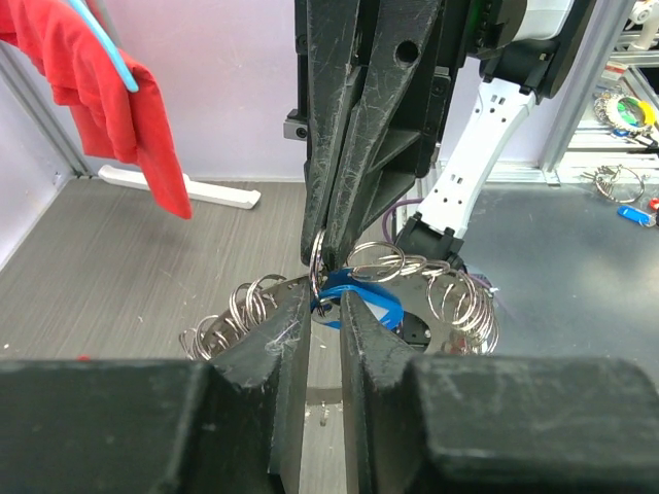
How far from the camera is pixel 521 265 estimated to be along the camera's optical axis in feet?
2.144

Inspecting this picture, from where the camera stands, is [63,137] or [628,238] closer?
[628,238]

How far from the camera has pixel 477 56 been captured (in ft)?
0.895

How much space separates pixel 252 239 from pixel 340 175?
60.5cm

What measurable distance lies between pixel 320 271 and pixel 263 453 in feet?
0.290

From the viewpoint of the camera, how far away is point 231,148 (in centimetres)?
84.5

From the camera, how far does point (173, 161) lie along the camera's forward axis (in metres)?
0.547

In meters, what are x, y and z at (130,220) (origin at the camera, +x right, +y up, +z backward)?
(-0.390, 0.055, -0.785)

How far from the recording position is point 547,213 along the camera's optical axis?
718 mm

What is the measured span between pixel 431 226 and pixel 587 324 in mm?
282

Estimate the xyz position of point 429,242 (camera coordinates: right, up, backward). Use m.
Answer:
(0.129, 0.008, -0.521)

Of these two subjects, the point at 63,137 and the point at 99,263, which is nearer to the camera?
the point at 99,263

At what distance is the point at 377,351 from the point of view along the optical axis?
0.086 meters

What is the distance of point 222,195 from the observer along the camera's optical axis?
0.788 metres

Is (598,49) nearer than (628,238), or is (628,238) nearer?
(598,49)

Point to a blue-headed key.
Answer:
[366, 298]

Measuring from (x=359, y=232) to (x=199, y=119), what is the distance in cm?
73.4

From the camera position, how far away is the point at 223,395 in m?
0.041
